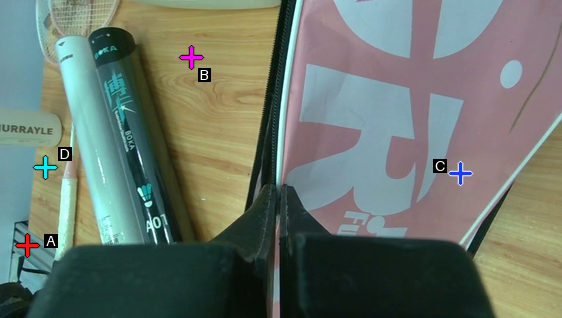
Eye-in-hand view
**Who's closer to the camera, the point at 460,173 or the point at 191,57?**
The point at 460,173

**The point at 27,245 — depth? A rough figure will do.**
66 cm

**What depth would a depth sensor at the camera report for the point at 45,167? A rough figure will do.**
63 cm

